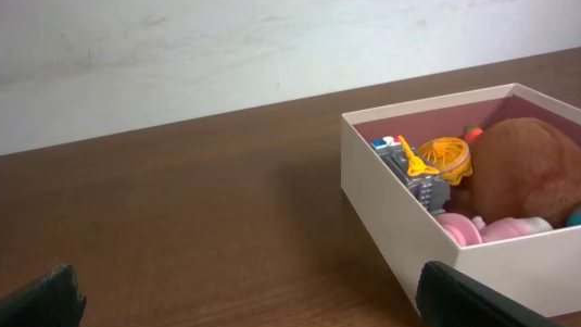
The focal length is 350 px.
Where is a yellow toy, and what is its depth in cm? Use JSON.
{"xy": [443, 151], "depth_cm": 33.1}
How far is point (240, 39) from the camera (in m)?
0.575
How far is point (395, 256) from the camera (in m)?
0.287
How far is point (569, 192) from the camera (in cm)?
27.2
